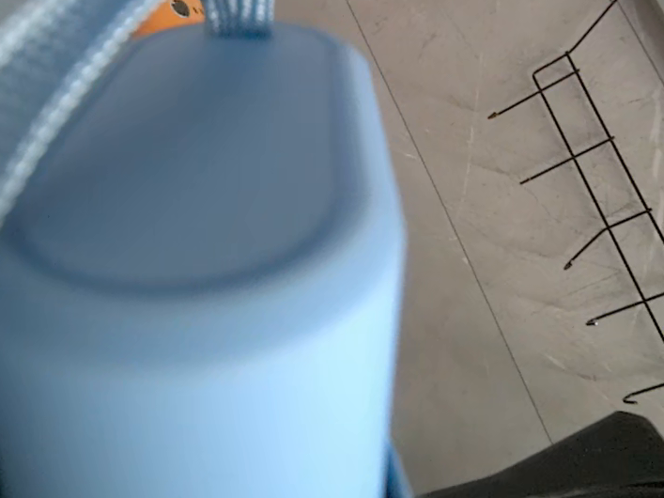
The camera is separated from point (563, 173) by 735 mm.
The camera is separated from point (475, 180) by 772 mm.
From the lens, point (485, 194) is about 771 mm away.
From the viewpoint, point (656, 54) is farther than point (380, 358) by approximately 607 mm.
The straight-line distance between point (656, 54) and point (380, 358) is 712 mm.
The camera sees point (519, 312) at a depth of 776 mm.
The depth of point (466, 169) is 775 mm.
